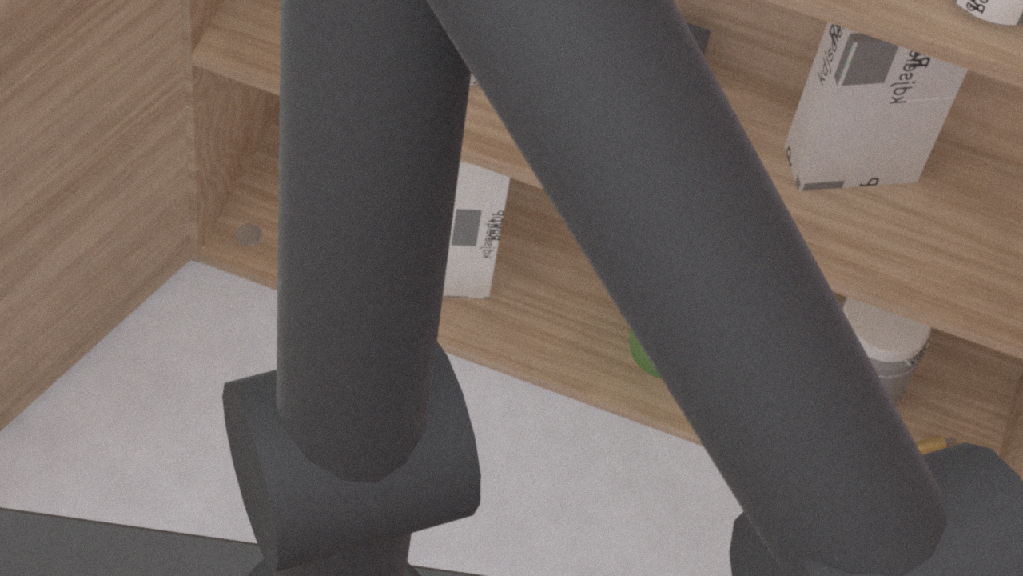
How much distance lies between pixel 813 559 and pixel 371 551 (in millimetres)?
174

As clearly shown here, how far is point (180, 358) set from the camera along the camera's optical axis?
1.667 meters

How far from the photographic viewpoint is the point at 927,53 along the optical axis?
4.079 feet

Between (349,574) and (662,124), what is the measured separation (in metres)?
0.250

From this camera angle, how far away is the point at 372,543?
0.588 m

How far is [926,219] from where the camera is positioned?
58.56 inches

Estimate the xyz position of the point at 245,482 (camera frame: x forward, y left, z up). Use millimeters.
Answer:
(594, 77, -57)

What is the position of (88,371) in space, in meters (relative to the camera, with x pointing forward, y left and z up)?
(1.651, 0.342, -0.068)

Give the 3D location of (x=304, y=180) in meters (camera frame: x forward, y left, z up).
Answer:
(0.465, 0.047, 0.024)

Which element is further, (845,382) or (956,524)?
(956,524)

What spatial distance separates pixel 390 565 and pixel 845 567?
0.191 m

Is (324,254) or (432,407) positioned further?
(432,407)

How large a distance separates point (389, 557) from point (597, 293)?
1.127 m

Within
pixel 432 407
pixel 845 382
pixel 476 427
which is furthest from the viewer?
pixel 476 427

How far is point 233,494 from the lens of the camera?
160.3cm

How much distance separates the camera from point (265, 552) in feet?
1.933

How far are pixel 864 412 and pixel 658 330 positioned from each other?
2.13 inches

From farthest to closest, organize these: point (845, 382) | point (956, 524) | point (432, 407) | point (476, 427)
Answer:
point (476, 427) → point (432, 407) → point (956, 524) → point (845, 382)

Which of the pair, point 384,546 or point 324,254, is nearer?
point 324,254

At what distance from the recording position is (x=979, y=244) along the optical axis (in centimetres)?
148.0

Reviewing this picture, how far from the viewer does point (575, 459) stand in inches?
65.11

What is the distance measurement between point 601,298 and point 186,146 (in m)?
0.377

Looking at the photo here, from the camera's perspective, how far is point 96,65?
4.614 ft
